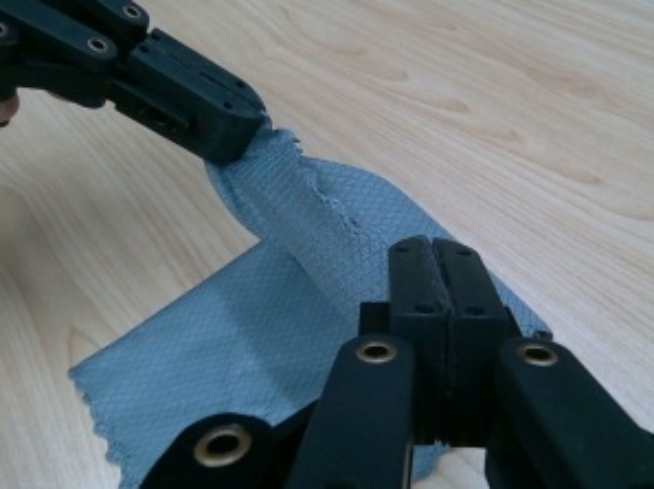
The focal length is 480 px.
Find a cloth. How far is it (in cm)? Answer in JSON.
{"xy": [233, 351], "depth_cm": 18.7}
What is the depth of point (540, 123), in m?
0.259
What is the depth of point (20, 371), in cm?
19.1
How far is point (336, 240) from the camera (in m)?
0.128
